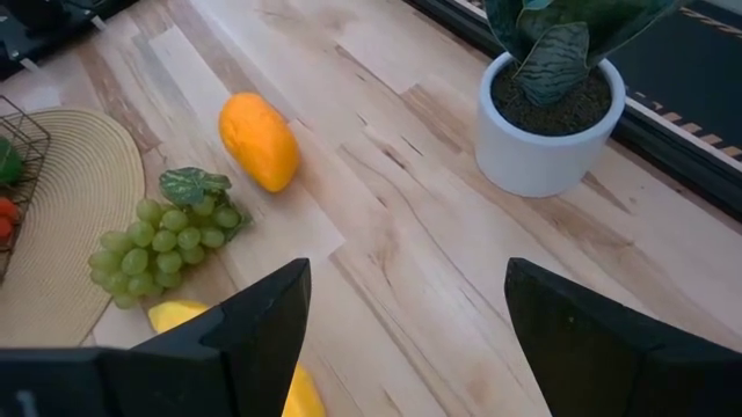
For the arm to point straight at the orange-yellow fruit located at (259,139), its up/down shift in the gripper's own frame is 0.1cm up.
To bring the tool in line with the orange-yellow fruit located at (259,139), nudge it left.
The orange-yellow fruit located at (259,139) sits 31.8cm from the camera.
